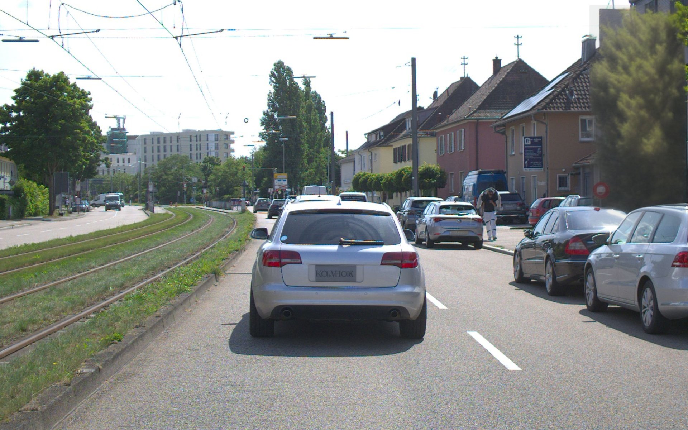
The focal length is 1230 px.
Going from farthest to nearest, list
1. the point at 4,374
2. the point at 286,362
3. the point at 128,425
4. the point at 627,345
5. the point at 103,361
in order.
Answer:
the point at 627,345 → the point at 286,362 → the point at 103,361 → the point at 4,374 → the point at 128,425

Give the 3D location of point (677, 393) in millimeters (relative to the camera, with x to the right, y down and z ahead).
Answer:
(2640, 1430, 9641)

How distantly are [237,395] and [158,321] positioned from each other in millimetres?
4165

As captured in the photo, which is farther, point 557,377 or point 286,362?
point 286,362

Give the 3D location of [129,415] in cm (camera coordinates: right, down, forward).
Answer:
(-146, 140, 842)

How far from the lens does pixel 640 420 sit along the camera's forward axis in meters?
8.51

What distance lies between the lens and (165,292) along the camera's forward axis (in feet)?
55.8

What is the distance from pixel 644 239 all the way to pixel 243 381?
6.65 metres

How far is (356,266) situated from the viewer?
1178cm

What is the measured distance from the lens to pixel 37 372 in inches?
368

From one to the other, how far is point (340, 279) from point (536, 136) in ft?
170

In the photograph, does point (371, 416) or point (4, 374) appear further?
point (4, 374)

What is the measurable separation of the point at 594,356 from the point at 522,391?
232 cm

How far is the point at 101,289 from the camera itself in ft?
59.3

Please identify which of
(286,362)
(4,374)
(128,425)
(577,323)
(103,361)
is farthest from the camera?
(577,323)

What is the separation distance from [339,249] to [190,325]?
3045 mm

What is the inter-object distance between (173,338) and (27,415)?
5.32 meters

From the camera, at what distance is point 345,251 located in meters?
11.8

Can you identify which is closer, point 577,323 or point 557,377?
point 557,377

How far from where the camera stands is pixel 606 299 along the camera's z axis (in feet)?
53.9

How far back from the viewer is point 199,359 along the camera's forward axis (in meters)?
11.3

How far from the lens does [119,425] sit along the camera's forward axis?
26.3ft

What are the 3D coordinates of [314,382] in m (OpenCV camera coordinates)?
(-0.23, 1.40, 10.09)
